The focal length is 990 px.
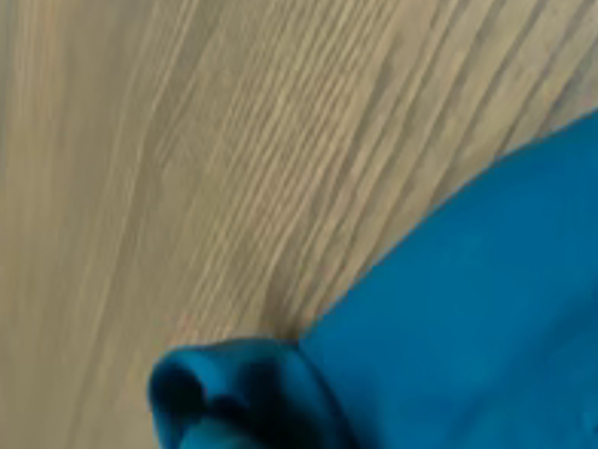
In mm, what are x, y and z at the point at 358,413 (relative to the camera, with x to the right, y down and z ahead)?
(19, 61, 313)

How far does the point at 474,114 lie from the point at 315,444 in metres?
0.121

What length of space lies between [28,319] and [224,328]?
29.0cm

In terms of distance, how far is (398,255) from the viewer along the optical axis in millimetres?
279

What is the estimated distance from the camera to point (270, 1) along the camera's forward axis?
347 millimetres

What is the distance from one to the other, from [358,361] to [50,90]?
30.4 cm

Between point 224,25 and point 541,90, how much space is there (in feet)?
0.519

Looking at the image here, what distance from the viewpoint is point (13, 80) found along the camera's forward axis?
595 millimetres

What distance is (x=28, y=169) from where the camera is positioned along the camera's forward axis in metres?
0.603

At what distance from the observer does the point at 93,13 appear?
0.474 m

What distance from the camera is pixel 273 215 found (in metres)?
0.373

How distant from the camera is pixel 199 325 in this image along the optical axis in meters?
0.448

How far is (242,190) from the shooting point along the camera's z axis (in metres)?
0.390

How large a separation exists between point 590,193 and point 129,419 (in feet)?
1.273

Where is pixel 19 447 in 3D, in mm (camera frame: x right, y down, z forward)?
(-221, 178, 780)

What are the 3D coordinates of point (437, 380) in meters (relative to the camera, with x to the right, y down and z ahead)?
(0.039, 0.044, 0.276)

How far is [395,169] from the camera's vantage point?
0.306 meters
